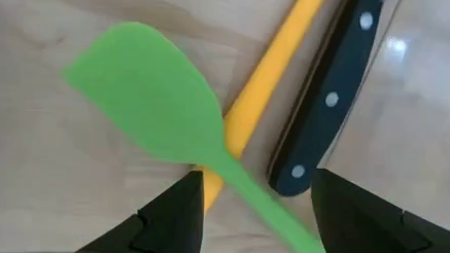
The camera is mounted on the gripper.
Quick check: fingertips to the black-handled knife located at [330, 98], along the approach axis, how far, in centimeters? 4.4 centimeters
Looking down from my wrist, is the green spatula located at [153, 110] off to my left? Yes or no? Yes
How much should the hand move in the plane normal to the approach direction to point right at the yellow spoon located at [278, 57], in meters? Right: 0.013 meters and up: 0.033 meters
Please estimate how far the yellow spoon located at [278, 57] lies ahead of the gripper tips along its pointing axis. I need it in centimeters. 4.7 centimeters
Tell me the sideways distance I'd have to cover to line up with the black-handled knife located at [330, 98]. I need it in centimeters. Right: 3.6 centimeters
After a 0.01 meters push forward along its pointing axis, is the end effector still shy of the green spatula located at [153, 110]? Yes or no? Yes
